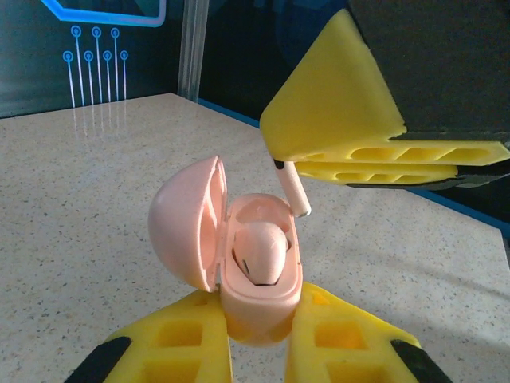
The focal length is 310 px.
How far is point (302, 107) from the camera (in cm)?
8.5
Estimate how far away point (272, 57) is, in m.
0.64
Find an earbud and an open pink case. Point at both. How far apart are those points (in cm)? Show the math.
Earbud: at (294, 189), depth: about 9.5 cm
Open pink case: at (259, 291), depth: about 6.9 cm
Offset in the image plane: about 2.5 cm
Depth offset = 9.5 - 6.9 = 2.6 cm
Total distance = sqrt(offset in the image plane^2 + depth offset^2) = sqrt(2.5^2 + 2.6^2) = 3.6 cm
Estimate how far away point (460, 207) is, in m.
0.54
